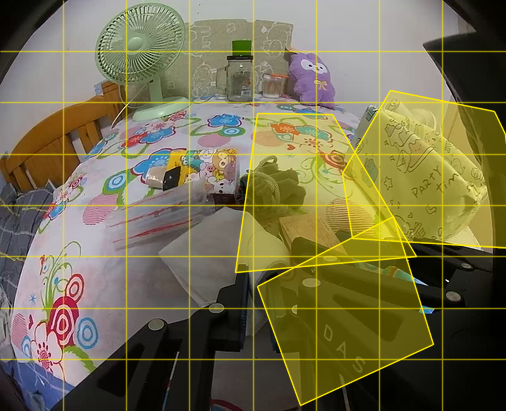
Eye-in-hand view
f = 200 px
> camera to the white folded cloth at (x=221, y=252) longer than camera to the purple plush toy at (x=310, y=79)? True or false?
false
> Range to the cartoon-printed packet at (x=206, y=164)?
178 mm
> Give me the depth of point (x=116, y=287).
125 mm
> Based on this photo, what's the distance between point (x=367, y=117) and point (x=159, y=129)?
371 mm
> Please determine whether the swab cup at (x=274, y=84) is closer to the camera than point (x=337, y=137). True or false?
false
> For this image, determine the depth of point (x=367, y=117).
173 mm
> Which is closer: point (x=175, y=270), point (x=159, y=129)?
point (x=175, y=270)
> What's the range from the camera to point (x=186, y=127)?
337 mm
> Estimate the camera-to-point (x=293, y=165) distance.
244 mm
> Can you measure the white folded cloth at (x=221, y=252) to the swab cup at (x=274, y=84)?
566 mm
